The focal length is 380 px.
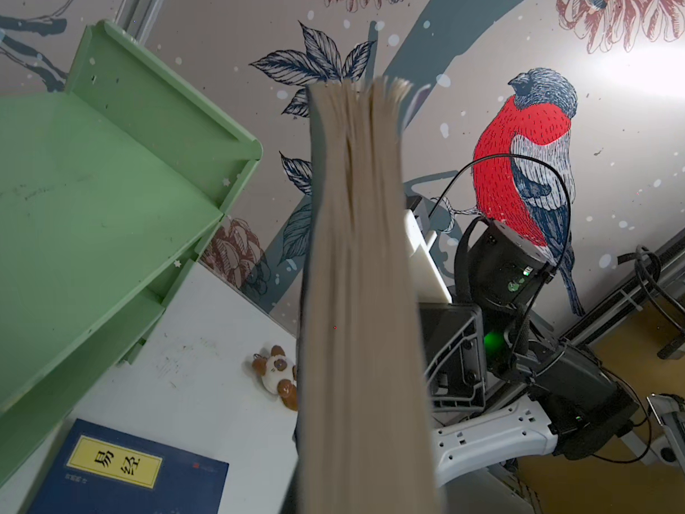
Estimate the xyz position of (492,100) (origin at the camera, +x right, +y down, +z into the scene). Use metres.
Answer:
(0.251, -0.246, 0.629)

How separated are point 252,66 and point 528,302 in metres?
0.587

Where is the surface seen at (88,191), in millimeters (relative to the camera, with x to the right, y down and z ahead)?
(-207, -51, 306)

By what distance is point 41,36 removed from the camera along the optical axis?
0.565m

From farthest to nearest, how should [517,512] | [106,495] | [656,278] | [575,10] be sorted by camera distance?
[517,512] → [656,278] → [575,10] → [106,495]

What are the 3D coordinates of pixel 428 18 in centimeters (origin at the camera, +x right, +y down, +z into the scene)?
(13.8, -35.9, 59.7)

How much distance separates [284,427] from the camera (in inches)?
24.92

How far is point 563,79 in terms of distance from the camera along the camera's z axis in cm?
60.2

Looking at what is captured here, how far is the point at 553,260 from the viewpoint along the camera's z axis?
0.732m

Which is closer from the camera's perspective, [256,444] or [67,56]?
[256,444]

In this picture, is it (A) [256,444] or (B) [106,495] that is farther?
(A) [256,444]

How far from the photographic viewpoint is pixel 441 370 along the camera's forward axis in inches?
10.95

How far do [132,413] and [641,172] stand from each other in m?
0.860

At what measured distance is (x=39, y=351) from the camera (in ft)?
0.667

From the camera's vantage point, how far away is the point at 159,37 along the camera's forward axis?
68.9 cm

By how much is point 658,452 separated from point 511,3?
0.787m

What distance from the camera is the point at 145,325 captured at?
443mm

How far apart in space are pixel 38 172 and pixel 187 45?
50.5cm

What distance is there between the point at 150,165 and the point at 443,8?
0.497 m

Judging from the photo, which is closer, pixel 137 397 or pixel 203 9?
pixel 137 397

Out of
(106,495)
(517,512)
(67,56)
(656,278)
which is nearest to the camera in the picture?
(106,495)

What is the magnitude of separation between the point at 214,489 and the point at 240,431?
553 mm

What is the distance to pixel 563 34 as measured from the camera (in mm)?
577
